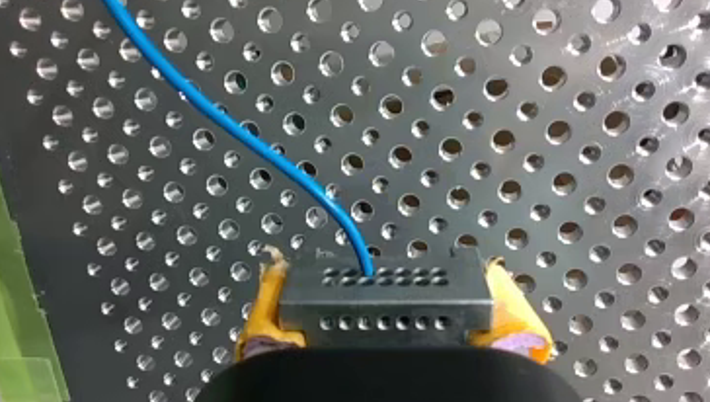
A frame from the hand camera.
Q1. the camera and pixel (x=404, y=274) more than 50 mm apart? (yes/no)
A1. Yes

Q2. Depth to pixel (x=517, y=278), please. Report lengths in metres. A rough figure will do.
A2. 0.24 m

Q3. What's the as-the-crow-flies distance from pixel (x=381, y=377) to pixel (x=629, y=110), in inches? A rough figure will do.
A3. 7 in

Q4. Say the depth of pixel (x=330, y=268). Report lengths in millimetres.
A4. 130 mm

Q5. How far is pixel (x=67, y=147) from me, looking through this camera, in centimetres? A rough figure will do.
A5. 26 cm

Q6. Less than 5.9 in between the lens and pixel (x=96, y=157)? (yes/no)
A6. No

